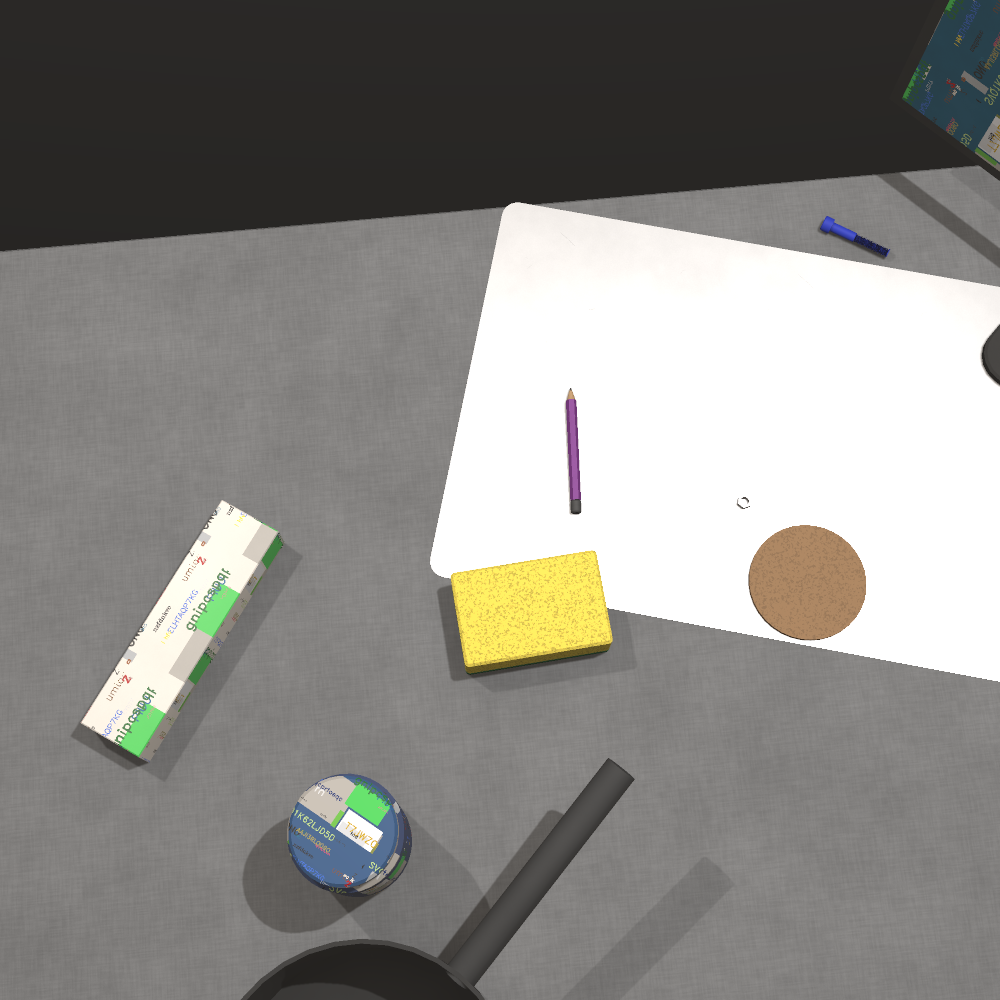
What distance is the point at (357, 100) from the camera at in millimetres? Format: JSON
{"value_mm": 1631}
Range to the box seen at (184, 631) in millimetres? Format: JSON
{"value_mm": 1148}
Quick check: how far is the bolt seen at (851, 236) from the sponge seen at (531, 612) in millimetres? Format: JSON
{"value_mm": 406}
What's the spatial distance between the pencil seen at (573, 453) and the box seen at (184, 631) in millimetres? Format: JSON
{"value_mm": 322}
Does the pencil seen at (573, 453) lie beyond 2000 millimetres of the camera? Format: JSON
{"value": false}
How far does the bolt seen at (851, 236) lie from the point of view of this shot in millimetres? Format: JSON
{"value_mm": 1262}
Work out which of the point at (437, 992) and the point at (448, 99) is closer to the camera. Format: JSON
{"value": "point at (437, 992)"}
Report the point-to-point distance between the point at (448, 99) and the point at (357, 100). Use millimetres. Format: JSON
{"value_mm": 95}
